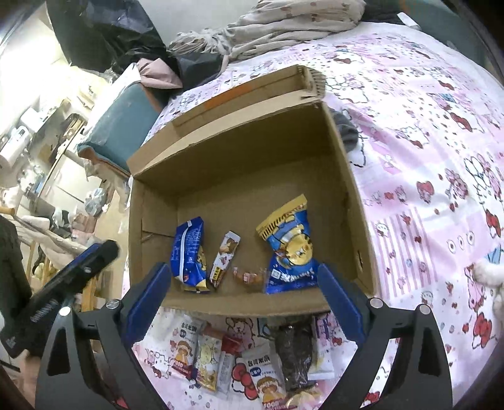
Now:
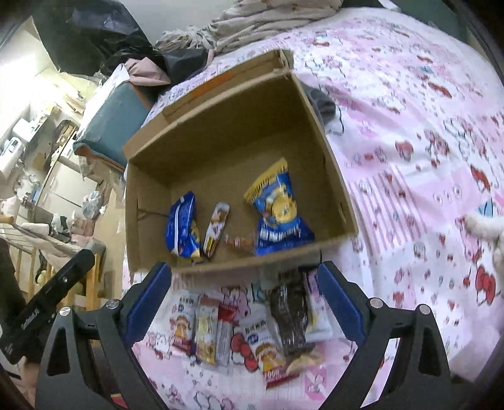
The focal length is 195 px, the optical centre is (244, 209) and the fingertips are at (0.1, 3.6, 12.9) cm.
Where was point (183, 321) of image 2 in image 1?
[184, 346]
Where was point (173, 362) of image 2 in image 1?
[172, 382]
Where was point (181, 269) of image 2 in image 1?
[185, 298]
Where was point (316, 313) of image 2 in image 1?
[321, 356]
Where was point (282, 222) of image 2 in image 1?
[296, 264]
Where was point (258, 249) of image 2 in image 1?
[267, 287]
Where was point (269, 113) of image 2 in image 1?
[291, 139]
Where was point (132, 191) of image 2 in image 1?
[137, 210]
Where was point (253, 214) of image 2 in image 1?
[265, 250]
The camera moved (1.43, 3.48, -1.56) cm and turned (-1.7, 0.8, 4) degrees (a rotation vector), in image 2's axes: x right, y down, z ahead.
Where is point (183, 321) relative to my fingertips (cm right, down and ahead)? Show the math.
Same point in image 1: (184, 346)
Lens distortion: too large to triangulate
Depth by eye ≈ 24.4 cm
Right of the camera ≈ -9.0 cm
Down from the camera ≈ 16.5 cm
Offset = (right, down, depth) − fingertips = (-9.0, 16.5, 24.4) − (0.1, 3.6, 12.9) = (-9.1, 12.9, 11.5) cm
Would closing now pinch that exact spot? no
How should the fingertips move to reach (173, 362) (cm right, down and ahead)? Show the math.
Same point in image 1: (172, 382)
Lens distortion: too large to triangulate
Depth by eye ≈ 23.0 cm
Right of the camera ≈ -11.6 cm
Down from the camera ≈ 25.1 cm
Offset = (right, down, depth) − fingertips = (-11.6, 25.1, 23.0) − (0.1, 3.6, 12.9) = (-11.7, 21.5, 10.1) cm
Would closing now pinch that exact spot? no
